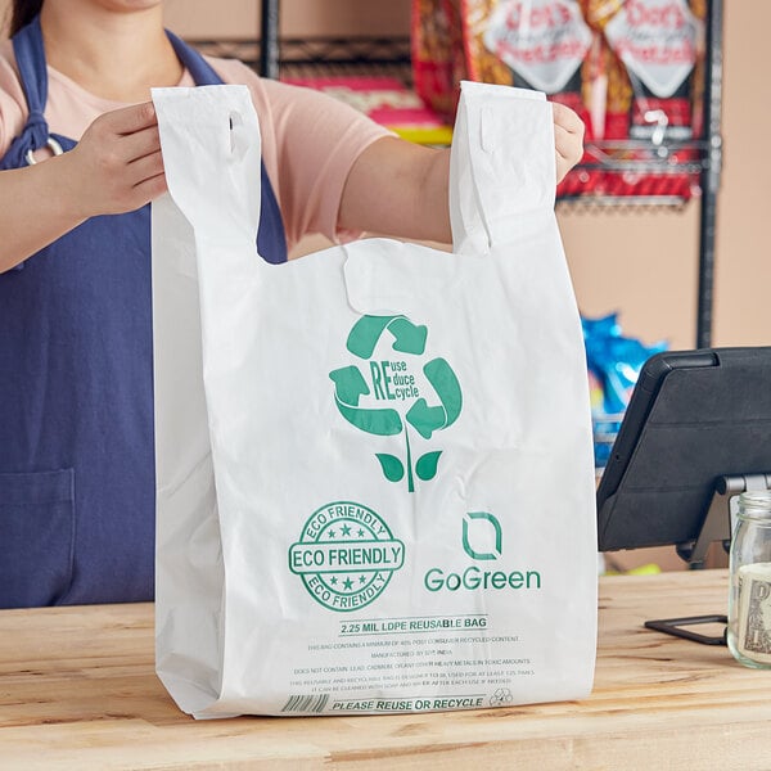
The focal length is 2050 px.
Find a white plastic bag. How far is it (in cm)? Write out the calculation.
Pixel: (369, 438)
Opposite edges: (246, 89), (395, 711)
Size in pixels = sqrt((395 - 246)^2 + (711 - 89)^2) = 640 px
Physical size: about 50.8 cm
Distance = focal length * physical size / size in pixels = 2050 * 50.8 / 640 = 162.7 cm
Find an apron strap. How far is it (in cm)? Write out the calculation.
Pixel: (32, 85)
Opposite edges: (30, 22), (35, 149)
Size in pixels = sqrt((35 - 30)^2 + (149 - 22)^2) = 127 px
Physical size: about 14.1 cm
Distance = focal length * physical size / size in pixels = 2050 * 14.1 / 127 = 227.6 cm
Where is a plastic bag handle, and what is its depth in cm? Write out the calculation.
Pixel: (499, 165)
Opposite edges: (483, 253), (512, 89)
Size in pixels = sqrt((512 - 483)^2 + (253 - 89)^2) = 167 px
Physical size: about 14.0 cm
Distance = focal length * physical size / size in pixels = 2050 * 14.0 / 167 = 171.9 cm
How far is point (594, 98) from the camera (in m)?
3.161
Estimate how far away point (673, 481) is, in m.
1.909
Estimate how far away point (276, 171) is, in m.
2.415
